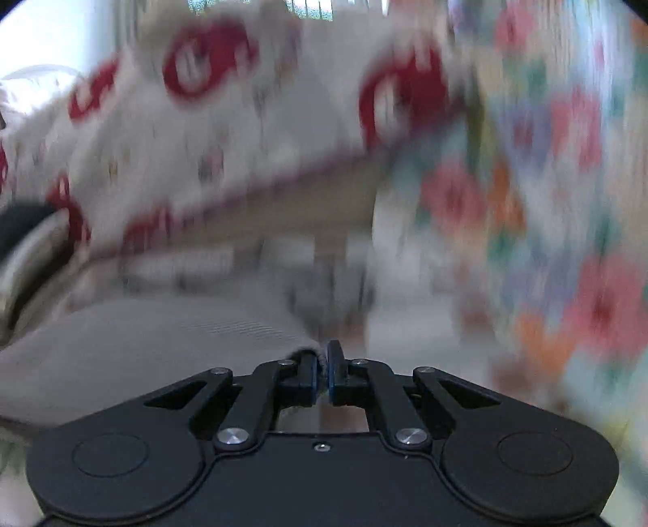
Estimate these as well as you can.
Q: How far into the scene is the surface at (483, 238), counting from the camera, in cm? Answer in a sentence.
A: Measured from the camera, the surface at (483, 238) is 56.1cm away.
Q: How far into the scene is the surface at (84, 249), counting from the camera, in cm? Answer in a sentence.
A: Measured from the camera, the surface at (84, 249) is 70.2cm away.
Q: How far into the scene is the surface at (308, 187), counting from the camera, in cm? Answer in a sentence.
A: Measured from the camera, the surface at (308, 187) is 65.2cm away.
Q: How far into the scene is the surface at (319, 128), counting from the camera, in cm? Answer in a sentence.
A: Measured from the camera, the surface at (319, 128) is 58.0cm away.
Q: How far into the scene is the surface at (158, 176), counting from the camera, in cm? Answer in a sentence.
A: Measured from the camera, the surface at (158, 176) is 62.5cm away.
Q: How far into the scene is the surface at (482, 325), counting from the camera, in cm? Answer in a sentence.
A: Measured from the camera, the surface at (482, 325) is 40.2cm away.
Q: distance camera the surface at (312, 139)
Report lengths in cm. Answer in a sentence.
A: As far as I can tell, the surface at (312, 139) is 59.1cm from the camera.
